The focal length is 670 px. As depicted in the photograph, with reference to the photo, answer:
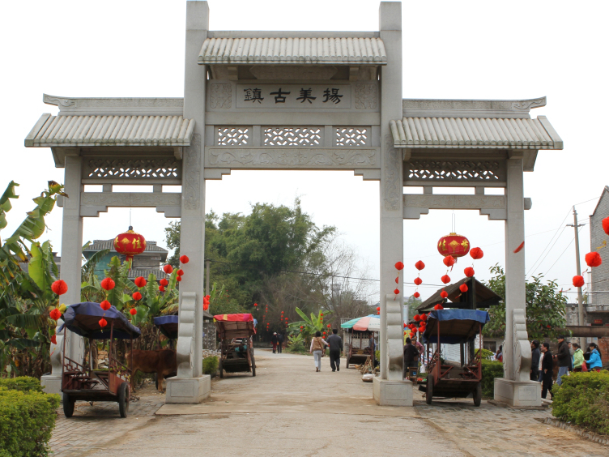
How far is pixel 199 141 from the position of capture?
13928 mm

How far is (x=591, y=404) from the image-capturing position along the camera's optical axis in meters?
10.6

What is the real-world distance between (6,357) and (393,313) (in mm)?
7906

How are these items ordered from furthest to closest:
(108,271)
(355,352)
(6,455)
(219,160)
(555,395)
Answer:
(355,352) > (108,271) > (219,160) > (555,395) > (6,455)

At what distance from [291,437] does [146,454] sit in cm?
220

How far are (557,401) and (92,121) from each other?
10.3m

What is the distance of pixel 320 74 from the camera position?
1414 cm

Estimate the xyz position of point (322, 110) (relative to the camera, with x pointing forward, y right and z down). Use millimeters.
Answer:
(14085, 377, -2461)

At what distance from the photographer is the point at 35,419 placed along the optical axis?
7111 mm

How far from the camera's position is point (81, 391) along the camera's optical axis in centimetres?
1175

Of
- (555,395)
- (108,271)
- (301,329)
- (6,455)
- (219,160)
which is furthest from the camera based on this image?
(301,329)

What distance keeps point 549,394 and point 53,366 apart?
12.0 meters

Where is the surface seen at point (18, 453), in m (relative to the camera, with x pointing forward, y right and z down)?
(6.62, -2.85, 2.24)

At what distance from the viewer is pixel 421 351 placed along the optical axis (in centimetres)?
2170

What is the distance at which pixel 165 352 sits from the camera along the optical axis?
1593cm

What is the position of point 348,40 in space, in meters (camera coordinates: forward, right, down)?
(14.20, 0.93, -3.95)

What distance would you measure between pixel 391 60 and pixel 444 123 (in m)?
1.74

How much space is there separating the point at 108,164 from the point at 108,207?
903mm

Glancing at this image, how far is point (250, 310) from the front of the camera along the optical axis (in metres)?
47.6

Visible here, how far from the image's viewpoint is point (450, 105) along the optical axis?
14.5m

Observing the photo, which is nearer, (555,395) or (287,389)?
(555,395)

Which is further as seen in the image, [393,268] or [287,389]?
[287,389]
